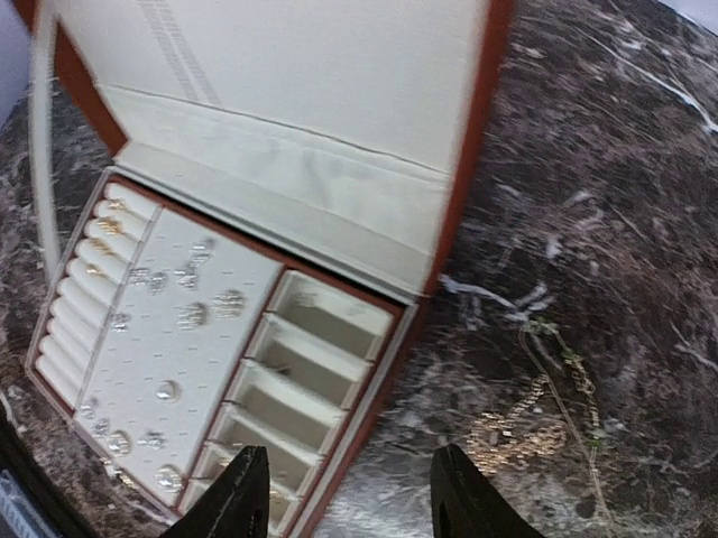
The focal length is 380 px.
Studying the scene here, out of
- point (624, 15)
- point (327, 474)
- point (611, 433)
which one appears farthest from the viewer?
point (624, 15)

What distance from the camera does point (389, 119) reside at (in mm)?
117

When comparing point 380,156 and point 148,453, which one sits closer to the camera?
point 380,156

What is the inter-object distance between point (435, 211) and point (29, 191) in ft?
1.485

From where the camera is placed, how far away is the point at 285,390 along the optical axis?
0.177 m

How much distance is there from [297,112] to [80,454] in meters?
0.327

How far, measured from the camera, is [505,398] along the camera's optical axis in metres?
0.205

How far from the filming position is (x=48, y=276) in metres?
0.207

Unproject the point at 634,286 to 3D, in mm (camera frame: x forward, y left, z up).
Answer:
(202, -185, -11)

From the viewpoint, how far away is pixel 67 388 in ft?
0.646

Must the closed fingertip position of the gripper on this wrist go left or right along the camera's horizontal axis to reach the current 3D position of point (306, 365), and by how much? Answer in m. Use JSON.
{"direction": "left", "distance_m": 0.021}

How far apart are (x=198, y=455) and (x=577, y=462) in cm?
21.9

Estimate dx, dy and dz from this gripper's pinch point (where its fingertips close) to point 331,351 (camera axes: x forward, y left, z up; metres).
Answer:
(0.079, 0.008, 0.015)

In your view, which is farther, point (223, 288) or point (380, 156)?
point (223, 288)

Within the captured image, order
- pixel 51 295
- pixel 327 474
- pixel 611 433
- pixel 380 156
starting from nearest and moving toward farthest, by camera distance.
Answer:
pixel 380 156 → pixel 327 474 → pixel 611 433 → pixel 51 295

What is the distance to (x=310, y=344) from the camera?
17.8 cm

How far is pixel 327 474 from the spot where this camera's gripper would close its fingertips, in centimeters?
7.7

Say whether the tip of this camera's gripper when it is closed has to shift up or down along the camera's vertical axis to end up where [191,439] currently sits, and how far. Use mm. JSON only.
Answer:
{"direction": "down", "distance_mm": 35}

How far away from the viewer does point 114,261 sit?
20.7 centimetres

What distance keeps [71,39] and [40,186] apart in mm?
90

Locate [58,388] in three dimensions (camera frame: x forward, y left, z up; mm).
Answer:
(199, 194, -79)

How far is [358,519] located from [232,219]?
19.4 cm

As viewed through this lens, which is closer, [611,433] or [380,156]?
[380,156]

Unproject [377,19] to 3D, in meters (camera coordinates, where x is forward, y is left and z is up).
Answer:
(0.086, -0.008, 0.065)

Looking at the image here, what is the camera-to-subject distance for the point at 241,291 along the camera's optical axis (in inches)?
7.26

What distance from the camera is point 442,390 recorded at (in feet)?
0.702

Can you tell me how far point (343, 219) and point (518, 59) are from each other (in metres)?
0.207
